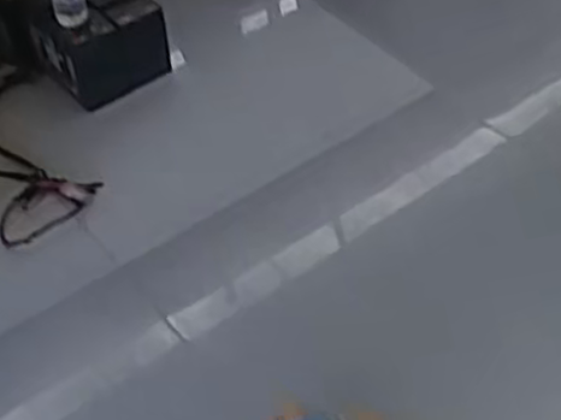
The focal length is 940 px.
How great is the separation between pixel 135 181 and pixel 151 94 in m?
0.191

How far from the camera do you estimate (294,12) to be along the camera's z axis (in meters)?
2.158

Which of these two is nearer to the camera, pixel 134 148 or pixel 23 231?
pixel 23 231

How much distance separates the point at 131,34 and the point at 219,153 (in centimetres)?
29.3

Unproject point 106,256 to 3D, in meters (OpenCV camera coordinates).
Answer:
(-0.315, 0.085, 1.733)

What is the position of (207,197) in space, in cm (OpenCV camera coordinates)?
(-14.8, -2.5, 193.9)

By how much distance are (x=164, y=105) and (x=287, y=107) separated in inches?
10.01

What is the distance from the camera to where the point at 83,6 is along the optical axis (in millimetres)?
1860

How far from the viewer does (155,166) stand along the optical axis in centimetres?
191.2

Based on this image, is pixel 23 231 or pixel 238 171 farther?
pixel 238 171

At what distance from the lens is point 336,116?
2.000 m

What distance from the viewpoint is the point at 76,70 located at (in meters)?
1.905

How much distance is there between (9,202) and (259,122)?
20.99 inches

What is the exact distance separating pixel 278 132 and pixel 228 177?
14.3cm

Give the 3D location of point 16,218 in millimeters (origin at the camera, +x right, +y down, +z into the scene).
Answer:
(-472, 15, 1719)

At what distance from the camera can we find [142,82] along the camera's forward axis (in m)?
1.933

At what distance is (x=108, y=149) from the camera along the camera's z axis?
6.197ft

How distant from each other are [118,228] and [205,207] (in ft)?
0.731

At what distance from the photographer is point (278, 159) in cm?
197.5

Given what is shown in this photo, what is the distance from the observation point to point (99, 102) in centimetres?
195.2
